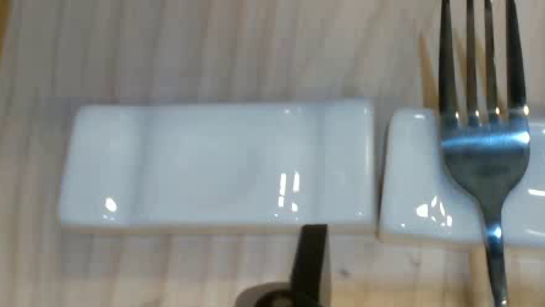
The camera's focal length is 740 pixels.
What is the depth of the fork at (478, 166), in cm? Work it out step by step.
True size ≈ 2.4 cm
Edges: (447, 168), (527, 164)
Size in pixels = √((527 - 447)² + (168 - 164)²) = 80 px
Distance = focal length · true size / size in pixels = 740 · 2.4 / 80 = 22.2 cm
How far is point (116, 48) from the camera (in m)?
0.274
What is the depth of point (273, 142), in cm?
24.0
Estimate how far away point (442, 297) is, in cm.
24.1
